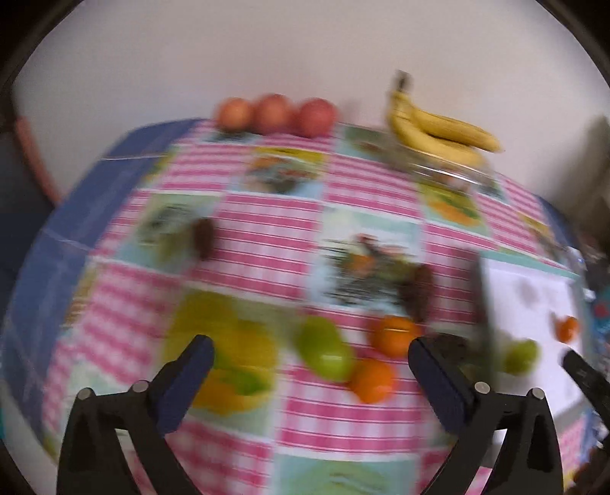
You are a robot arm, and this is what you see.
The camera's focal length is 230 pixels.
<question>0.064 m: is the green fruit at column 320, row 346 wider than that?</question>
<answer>No.</answer>
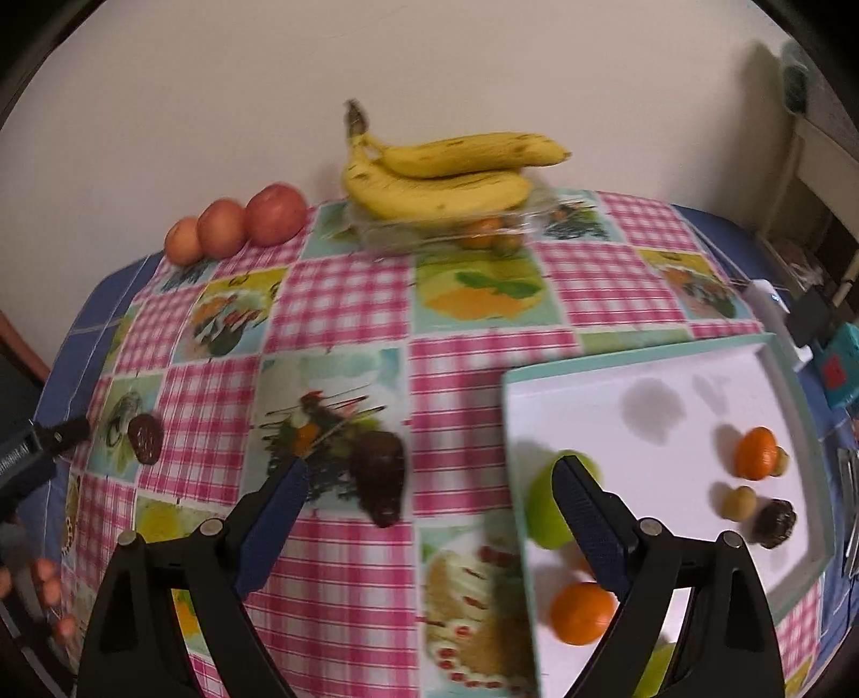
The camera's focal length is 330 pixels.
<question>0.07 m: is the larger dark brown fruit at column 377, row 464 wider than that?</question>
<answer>No.</answer>
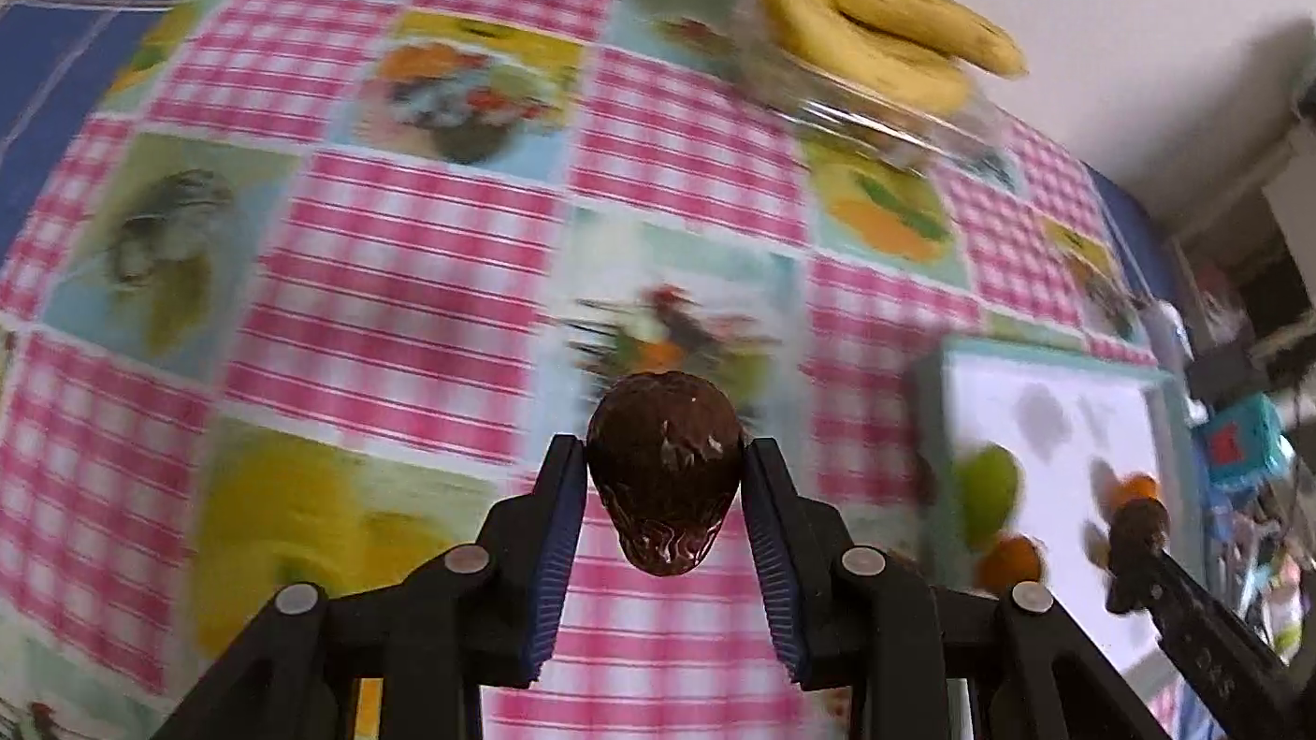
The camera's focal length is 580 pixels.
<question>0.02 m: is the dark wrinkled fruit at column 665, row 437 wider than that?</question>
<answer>Yes.</answer>
